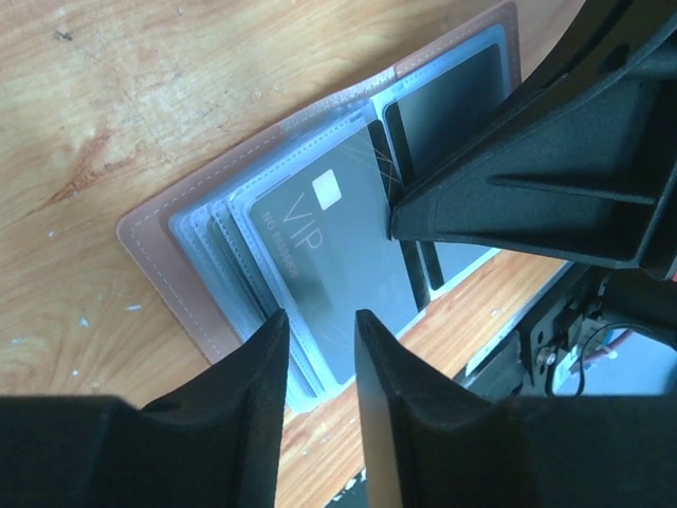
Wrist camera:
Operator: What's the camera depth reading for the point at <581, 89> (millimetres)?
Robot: 131 millimetres.
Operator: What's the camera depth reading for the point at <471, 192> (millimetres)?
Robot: 154 millimetres.
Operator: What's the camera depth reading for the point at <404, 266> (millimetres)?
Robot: 185 millimetres.
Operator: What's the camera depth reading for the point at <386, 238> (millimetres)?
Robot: 173 millimetres.
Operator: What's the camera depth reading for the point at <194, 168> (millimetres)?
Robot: 134 millimetres.
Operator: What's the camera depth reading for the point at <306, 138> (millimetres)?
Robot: 147 millimetres.
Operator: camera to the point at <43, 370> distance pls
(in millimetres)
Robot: 125 millimetres.
